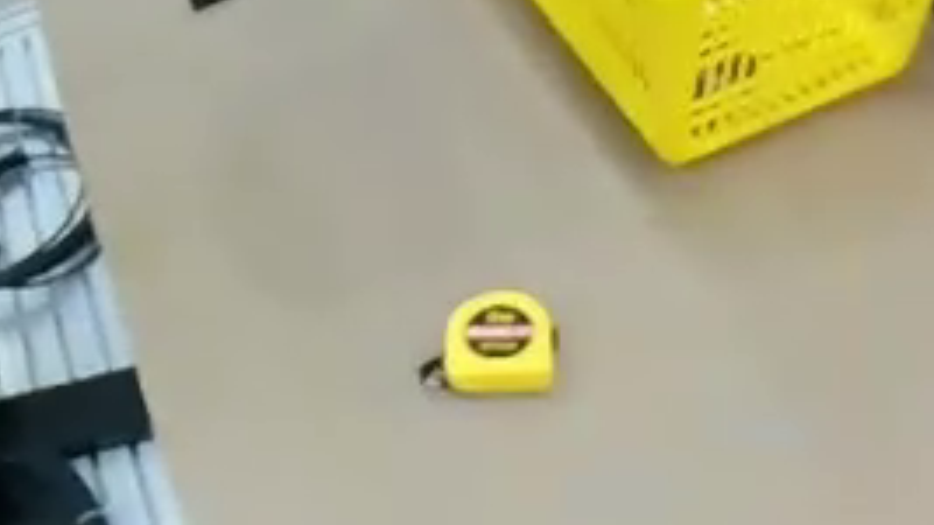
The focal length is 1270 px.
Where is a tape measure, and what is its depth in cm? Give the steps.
Location: (494, 348)
Endpoints: (442, 344), (554, 344)
Apparent span = 554 - 442 = 112 px
Actual span ~ 6.2 cm
Depth = focal length * actual span / apparent span = 1270 * 6.2 / 112 = 70.3 cm
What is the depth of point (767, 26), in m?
0.692
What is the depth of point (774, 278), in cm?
72.4
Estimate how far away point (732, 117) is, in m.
0.756
